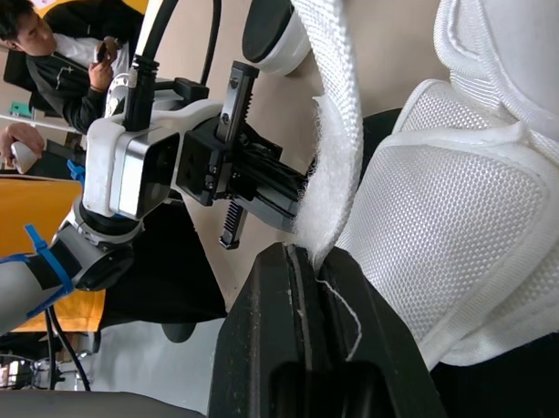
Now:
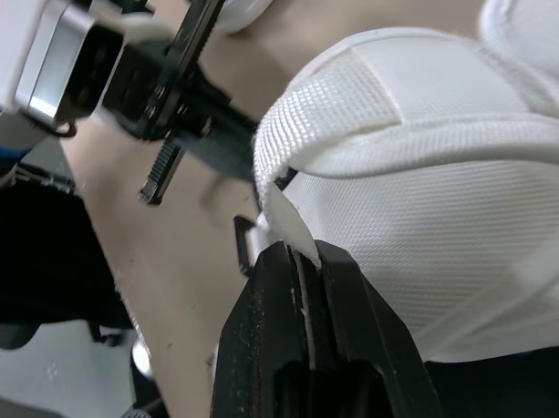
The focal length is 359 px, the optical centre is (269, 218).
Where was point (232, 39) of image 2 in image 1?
[289, 78]
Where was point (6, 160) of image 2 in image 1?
[131, 220]
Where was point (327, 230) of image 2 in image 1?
hidden
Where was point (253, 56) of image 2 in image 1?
[306, 94]
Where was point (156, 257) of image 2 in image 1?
hidden
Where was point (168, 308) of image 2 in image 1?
hidden
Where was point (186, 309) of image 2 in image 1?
hidden
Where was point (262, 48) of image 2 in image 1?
[312, 85]
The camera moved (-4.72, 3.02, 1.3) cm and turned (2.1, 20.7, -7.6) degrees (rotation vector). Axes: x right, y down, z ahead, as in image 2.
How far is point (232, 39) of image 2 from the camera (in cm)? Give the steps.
In image 1: (289, 78)
Lens distortion: small
Corrected for the turn = (289, 78) rotated by (-2.1, -20.7, 7.6) degrees = (175, 83)
Parallax in x = 175 - 232 = -57 px
Pixels from centre = 175 - 269 = -94 px
Depth = (focal length * move right - pixels from centre * move ahead) / parallax = (359 * (-4.72) - (-94) * 1.3) / (-57) = (-1694.48 - (-122.2)) / (-57) = -1572.28 / (-57) = 27.6 cm
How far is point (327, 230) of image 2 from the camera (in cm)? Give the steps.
In image 1: hidden, so can't triangulate
Estimated depth ≈ 12.3 cm
